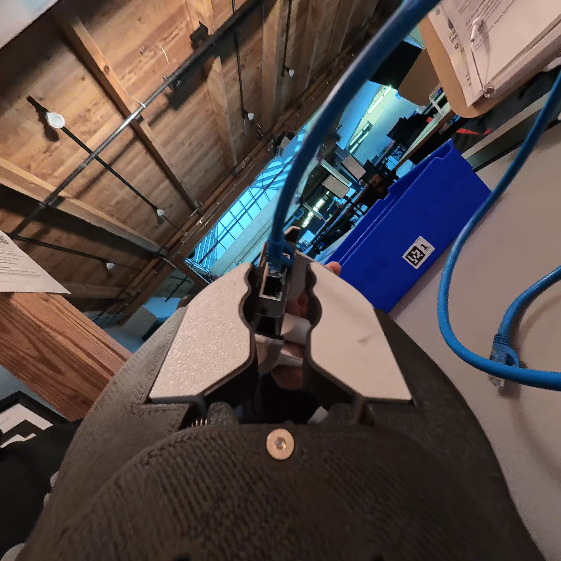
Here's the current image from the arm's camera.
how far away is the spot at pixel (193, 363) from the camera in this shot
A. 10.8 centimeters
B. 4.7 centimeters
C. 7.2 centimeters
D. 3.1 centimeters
C. 7.2 centimeters
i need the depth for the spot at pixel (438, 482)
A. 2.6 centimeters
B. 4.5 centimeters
B. 4.5 centimeters
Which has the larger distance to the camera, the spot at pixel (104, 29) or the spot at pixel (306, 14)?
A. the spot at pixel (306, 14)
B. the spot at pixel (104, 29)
A. the spot at pixel (306, 14)
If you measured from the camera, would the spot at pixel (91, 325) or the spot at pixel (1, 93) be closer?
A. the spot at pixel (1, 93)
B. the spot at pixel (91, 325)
B. the spot at pixel (91, 325)
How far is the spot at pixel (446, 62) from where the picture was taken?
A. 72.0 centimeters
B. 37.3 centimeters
B. 37.3 centimeters
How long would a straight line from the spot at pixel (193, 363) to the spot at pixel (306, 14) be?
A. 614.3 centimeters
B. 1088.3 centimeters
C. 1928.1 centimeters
A. 614.3 centimeters
